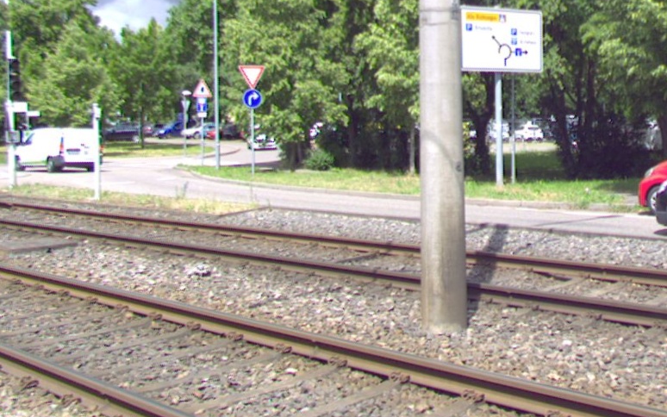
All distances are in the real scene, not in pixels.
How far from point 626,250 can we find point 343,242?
3929 millimetres

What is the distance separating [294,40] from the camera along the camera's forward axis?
32.4 m

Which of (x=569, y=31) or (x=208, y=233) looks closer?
(x=208, y=233)

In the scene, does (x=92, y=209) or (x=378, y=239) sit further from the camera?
(x=92, y=209)

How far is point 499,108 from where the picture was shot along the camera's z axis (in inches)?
1489

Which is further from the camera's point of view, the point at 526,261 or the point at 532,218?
the point at 532,218

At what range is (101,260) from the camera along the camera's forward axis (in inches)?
468

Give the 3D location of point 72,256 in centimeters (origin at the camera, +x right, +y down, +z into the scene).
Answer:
(-335, 58, 1255)

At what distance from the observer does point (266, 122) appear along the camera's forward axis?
31351 mm

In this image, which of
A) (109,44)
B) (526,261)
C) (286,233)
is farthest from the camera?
(109,44)

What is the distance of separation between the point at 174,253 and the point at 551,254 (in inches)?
200

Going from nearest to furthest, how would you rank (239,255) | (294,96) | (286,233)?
(239,255), (286,233), (294,96)

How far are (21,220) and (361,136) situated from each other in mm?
32146

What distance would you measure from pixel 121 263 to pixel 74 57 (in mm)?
51275

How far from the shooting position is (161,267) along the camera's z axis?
36.9 feet

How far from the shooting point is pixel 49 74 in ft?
200

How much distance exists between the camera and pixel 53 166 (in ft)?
129

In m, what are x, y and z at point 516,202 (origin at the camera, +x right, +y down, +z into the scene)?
(3.61, -0.08, 16.76)

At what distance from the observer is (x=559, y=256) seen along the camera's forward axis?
10.1m

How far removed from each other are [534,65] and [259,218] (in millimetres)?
7717

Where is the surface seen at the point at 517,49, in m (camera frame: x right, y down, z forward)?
(4.20, -3.53, 19.22)

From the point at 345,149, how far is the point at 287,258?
40.0 m

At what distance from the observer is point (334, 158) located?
43.2 meters
